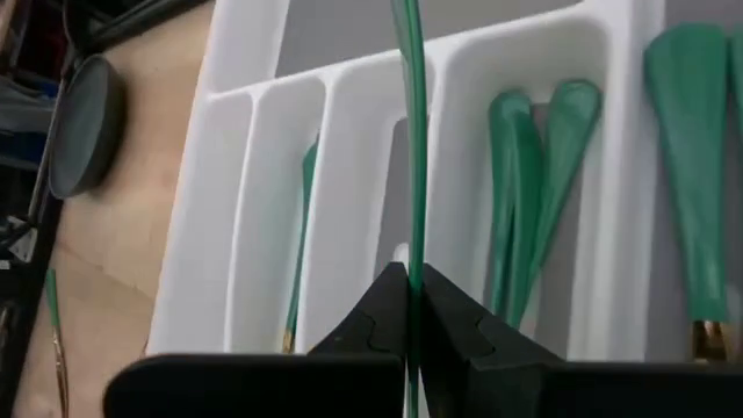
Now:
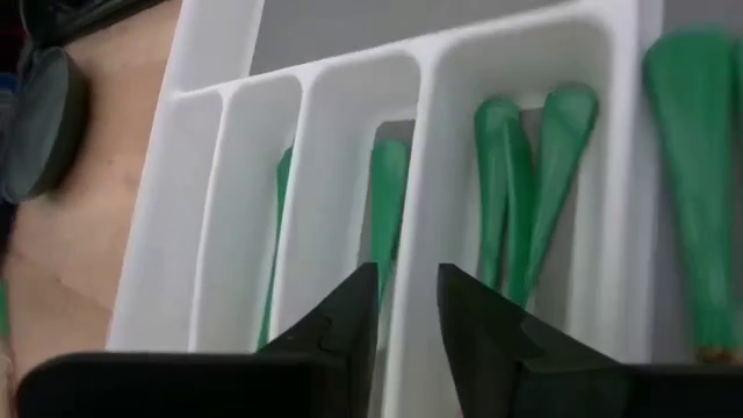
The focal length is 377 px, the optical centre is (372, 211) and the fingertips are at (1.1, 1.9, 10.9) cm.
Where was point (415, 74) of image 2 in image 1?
[430, 75]
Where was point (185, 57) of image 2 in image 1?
[218, 60]
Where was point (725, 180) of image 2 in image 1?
[719, 173]
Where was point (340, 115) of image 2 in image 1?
[361, 113]
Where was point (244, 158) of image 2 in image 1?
[272, 156]
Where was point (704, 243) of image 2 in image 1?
[698, 235]
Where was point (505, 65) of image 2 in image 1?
[514, 64]
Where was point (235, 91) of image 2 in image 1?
[264, 92]
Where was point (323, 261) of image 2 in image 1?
[346, 260]
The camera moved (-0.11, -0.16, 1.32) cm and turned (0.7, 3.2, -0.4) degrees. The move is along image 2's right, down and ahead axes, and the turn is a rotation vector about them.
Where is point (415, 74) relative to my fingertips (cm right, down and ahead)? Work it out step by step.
Match in image 1: (430, 75)
Lens distortion: small
Without the rotation = (430, 75) rotated by (-0.7, -3.2, 0.4) degrees = (409, 81)
Disparity in y = 81 - 74 = 7 px, too small to triangulate
Estimated depth ≈ 15.0 cm
Right of the camera = (x - centre x) × depth / focal length = (415 - 372) × 15.0 / 377 = 1.7 cm
Down from the camera = (y - centre y) × depth / focal length = (74 - 211) × 15.0 / 377 = -5.5 cm
From the fingertips = (right, down, depth) - fingertips = (1.7, -5.5, 15.0) - (1.1, 1.9, 10.9) = (0.6, -7.4, 4.1) cm
Between the fingers? no
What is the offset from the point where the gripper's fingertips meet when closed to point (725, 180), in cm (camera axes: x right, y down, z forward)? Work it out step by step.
Match in image 1: (719, 173)
Lens distortion: small
Without the rotation = (719, 173) rotated by (-0.7, -3.2, 0.4) degrees = (682, 182)
Disparity in x = 682 - 725 = -43 px
Pixels from centre = 682 - 372 = 310 px
Depth = (focal length × move right - pixels from centre × move ahead) / disparity = (377 × (-0.11) - 310 × 1.32) / (-43) = (-41.47 - 409.2) / (-43) = -450.67 / (-43) = 10.5 cm
Right of the camera = (x - centre x) × depth / focal length = (725 - 372) × 10.5 / 377 = 9.8 cm
Down from the camera = (y - centre y) × depth / focal length = (180 - 211) × 10.5 / 377 = -0.9 cm
From the fingertips = (right, down, depth) - fingertips = (9.8, -0.9, 10.5) - (1.1, 1.9, 10.9) = (8.7, -2.8, -0.4) cm
Between the fingers? no
